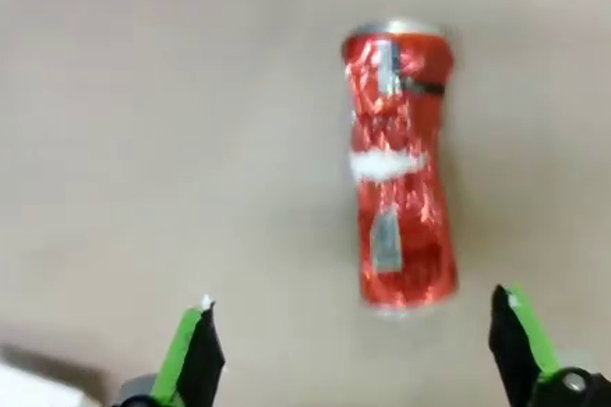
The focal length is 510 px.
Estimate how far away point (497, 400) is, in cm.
27.8
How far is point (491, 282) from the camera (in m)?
0.268
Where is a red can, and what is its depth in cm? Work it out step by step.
Location: (399, 60)
Edge pixels: (395, 19), (416, 307)
Span in pixels = sqrt((416 - 395)^2 + (307 - 19)^2) = 289 px
True span ≈ 13.1 cm
Distance from the camera = focal length * true span / span in pixels = 510 * 13.1 / 289 = 23.1 cm
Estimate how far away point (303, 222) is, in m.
0.284
